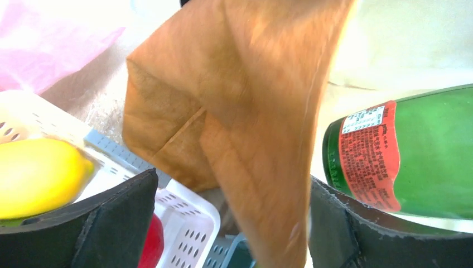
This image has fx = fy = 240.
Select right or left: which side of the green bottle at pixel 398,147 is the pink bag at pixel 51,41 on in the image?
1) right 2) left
2
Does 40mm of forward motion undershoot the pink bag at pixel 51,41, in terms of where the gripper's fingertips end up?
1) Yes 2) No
1
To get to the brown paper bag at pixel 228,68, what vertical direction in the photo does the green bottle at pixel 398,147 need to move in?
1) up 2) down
1
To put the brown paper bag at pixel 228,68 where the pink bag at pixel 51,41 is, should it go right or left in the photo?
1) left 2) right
1
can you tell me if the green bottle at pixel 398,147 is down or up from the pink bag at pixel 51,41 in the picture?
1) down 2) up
1
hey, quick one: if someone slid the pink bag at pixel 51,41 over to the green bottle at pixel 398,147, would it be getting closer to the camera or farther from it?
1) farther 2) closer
2
